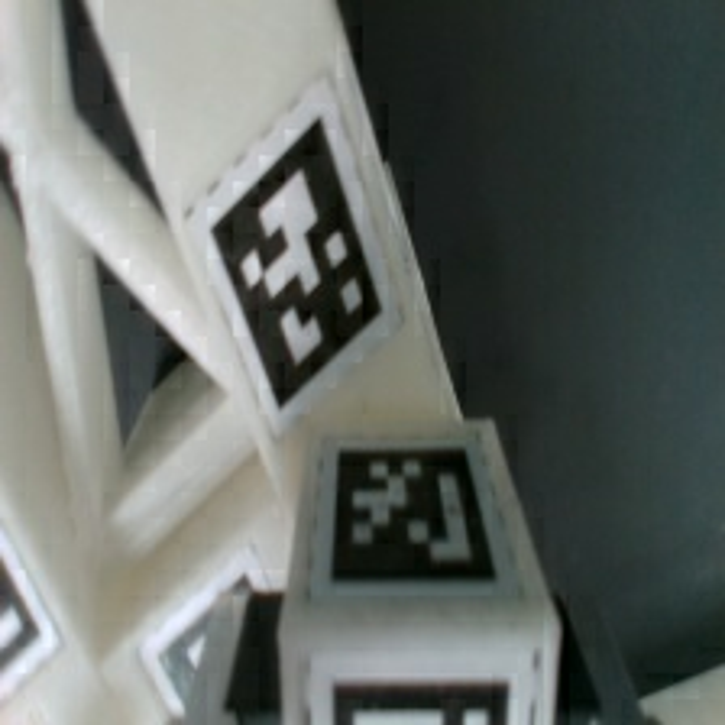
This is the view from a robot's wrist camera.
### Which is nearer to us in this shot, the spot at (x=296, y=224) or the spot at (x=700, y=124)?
The spot at (x=296, y=224)

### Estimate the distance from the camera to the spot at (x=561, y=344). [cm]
Approximately 19.5 centimetres

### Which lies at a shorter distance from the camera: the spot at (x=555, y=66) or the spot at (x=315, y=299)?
The spot at (x=315, y=299)

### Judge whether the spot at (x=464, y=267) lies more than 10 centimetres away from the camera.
Yes

